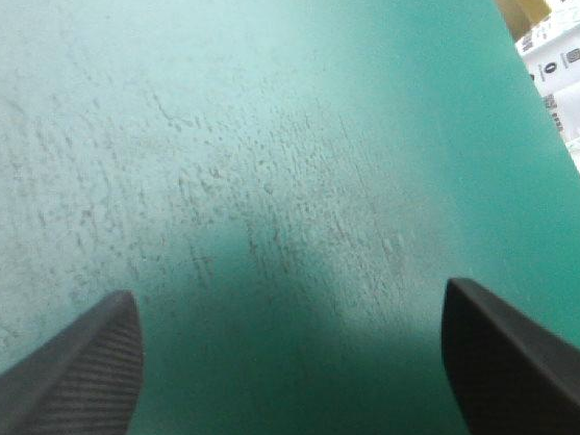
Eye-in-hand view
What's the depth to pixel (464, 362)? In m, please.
Maybe 0.109 meters.
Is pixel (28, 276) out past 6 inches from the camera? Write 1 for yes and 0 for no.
1
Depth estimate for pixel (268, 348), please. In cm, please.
Somewhere near 37.3 centimeters.
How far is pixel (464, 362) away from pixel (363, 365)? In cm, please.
About 31.7 centimeters, straight-line.
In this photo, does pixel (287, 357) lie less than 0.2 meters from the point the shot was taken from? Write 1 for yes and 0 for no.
0
